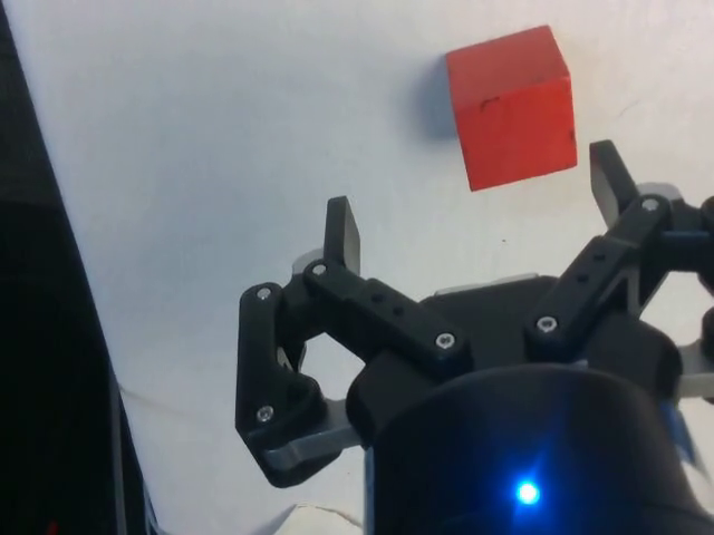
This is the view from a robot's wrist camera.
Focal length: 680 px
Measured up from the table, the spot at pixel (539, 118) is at 5.1 centimetres.
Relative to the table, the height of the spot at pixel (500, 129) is 5.1 centimetres.
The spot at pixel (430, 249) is 0.0 centimetres above the table.
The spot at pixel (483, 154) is 5.0 centimetres above the table.
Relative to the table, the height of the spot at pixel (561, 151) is 5.1 centimetres.
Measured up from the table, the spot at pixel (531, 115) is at 5.1 centimetres.
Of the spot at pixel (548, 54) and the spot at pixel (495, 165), the spot at pixel (548, 54) is lower.
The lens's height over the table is 31.6 centimetres.
